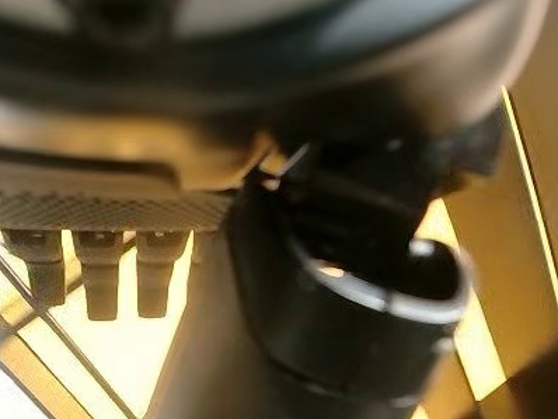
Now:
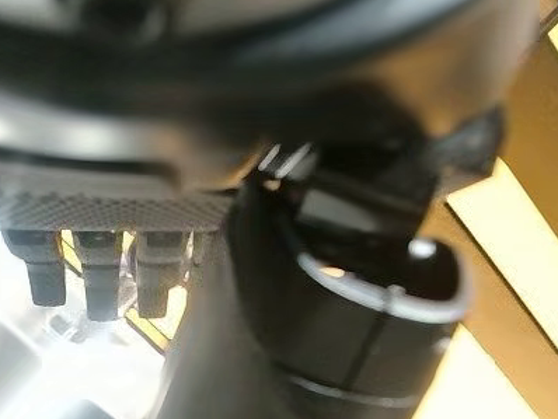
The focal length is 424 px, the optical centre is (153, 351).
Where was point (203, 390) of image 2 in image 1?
on the gripper
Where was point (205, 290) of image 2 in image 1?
on the gripper
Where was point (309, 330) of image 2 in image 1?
on the gripper
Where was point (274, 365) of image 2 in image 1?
on the gripper
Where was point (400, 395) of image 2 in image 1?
on the gripper
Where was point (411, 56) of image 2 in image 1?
on the gripper
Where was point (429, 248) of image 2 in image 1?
on the gripper
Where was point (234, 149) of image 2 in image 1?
on the gripper
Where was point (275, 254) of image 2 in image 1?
on the gripper
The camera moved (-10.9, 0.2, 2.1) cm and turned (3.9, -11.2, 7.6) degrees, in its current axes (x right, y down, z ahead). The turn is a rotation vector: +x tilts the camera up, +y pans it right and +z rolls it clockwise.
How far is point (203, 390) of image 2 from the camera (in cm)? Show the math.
Same point in image 1: it moves with the camera, so can't triangulate
Estimated depth ≈ 6.1 cm
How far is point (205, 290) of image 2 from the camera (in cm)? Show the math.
Same point in image 1: it moves with the camera, so can't triangulate
Estimated depth ≈ 6.0 cm
